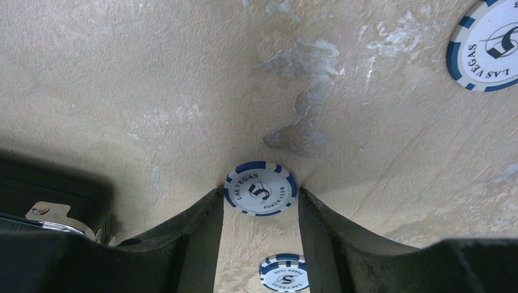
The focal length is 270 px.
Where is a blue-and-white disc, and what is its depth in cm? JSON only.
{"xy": [259, 183], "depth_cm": 14.3}
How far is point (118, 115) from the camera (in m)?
0.123
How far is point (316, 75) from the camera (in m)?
0.110
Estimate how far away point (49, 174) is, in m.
0.139
